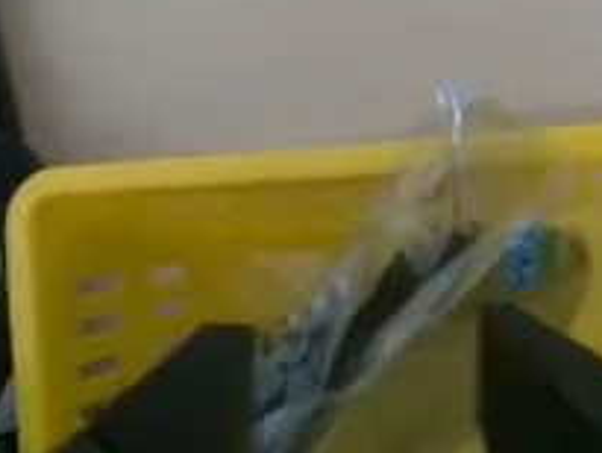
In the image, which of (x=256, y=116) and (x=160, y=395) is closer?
(x=160, y=395)

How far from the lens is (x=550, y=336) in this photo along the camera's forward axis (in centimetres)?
9.7

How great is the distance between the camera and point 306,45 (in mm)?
200

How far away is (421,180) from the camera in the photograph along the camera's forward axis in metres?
0.143

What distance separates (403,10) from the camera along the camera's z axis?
0.634 ft

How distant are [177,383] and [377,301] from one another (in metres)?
0.059

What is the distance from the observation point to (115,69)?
0.699ft

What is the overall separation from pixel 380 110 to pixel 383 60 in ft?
0.034

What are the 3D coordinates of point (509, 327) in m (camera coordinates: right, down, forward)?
(0.022, 0.010, 0.101)

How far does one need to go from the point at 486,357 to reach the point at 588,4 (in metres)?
0.104

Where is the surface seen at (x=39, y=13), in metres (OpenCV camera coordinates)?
(-0.061, -0.050, 0.218)

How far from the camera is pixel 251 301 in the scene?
0.173 meters

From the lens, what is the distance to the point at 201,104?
208 mm

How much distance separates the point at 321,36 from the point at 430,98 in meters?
0.027

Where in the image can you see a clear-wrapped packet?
(427, 269)

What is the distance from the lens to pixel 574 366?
0.089 m
